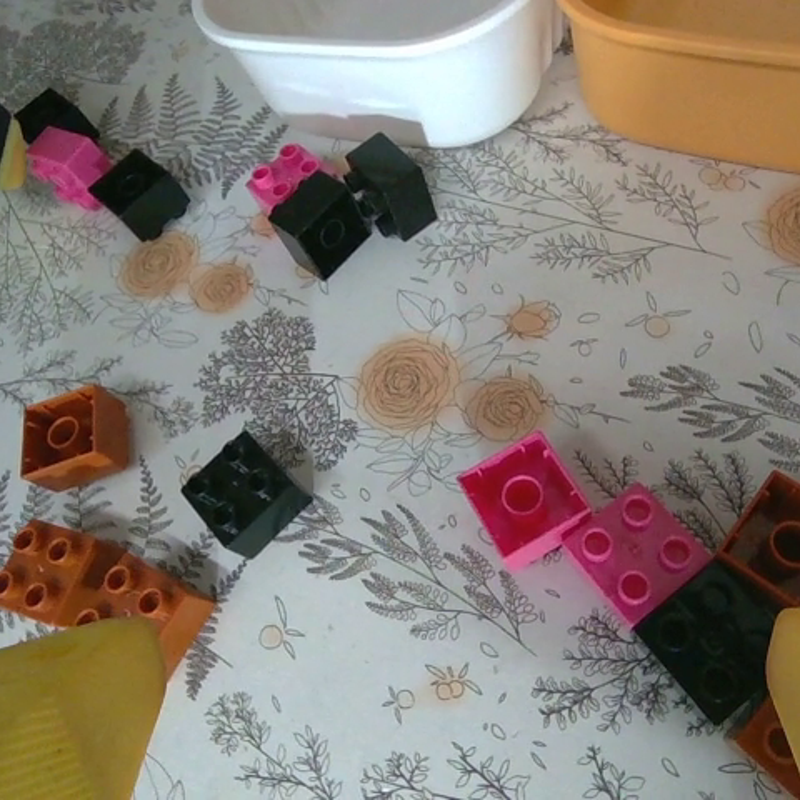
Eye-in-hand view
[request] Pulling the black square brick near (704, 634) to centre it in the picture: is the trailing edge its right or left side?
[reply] right
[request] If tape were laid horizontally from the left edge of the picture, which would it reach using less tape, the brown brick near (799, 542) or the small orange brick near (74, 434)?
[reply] the small orange brick
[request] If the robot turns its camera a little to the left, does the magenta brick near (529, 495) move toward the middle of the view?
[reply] no
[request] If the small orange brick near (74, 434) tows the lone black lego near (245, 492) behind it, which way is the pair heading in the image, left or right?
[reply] left
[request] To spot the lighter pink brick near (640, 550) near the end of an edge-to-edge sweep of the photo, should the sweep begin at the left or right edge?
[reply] left
